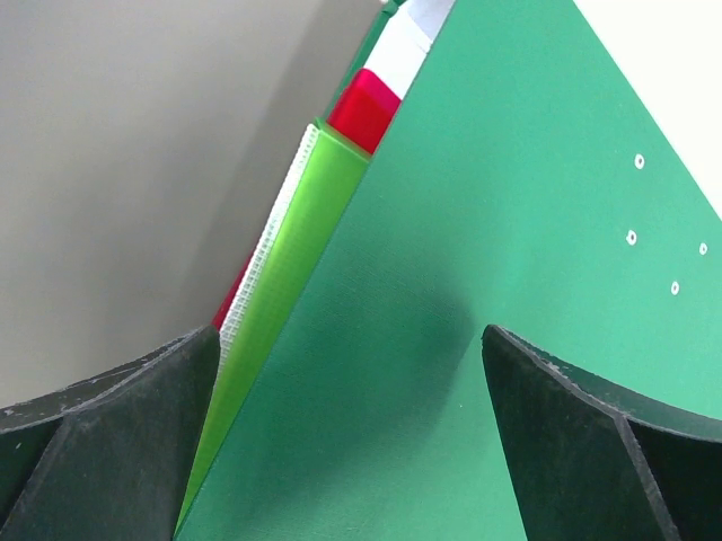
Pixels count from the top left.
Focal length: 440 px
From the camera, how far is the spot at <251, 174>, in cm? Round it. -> Somewhere near 18 cm.
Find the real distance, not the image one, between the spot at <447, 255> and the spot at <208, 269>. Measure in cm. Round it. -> I get 9 cm.
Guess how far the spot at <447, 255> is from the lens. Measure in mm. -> The camera is 151 mm from the spot at <447, 255>.
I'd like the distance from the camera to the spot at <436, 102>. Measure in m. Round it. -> Looks like 0.14 m.
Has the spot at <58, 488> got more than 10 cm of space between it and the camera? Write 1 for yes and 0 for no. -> 0
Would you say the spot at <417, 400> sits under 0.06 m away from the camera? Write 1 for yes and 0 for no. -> 0
